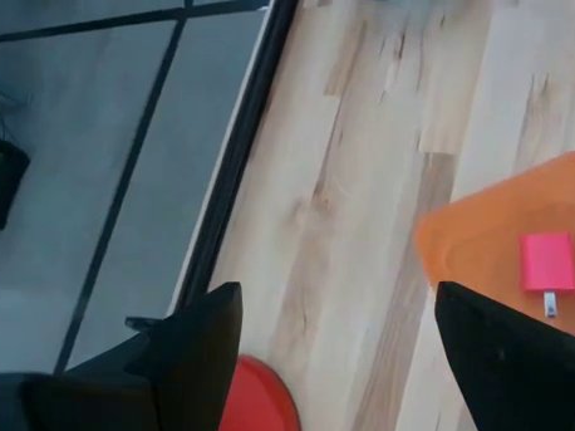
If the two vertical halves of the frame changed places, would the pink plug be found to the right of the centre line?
No.

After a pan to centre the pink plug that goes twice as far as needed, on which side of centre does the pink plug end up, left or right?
Left.

